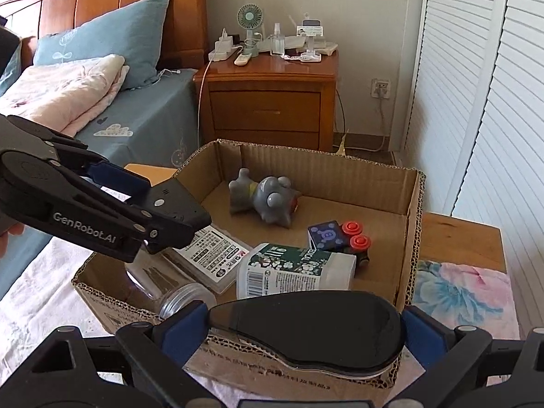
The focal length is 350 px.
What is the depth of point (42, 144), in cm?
16.6
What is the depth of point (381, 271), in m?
0.321
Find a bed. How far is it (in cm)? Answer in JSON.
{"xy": [150, 113], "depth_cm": 86.3}
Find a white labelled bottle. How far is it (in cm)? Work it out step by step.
Location: (294, 272)
Edges: (236, 272), (354, 262)
Span in the image = sqrt((354 - 236)^2 + (272 - 262)^2) = 118 px
Physical span ≈ 8.8 cm
Distance = focal length * physical span / span in the image = 350 * 8.8 / 118 = 26.1 cm
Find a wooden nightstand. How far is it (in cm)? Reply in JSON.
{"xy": [271, 97], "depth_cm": 105.5}
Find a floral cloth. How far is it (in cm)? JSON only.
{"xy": [455, 286], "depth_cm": 32.0}
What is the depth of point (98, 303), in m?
0.226
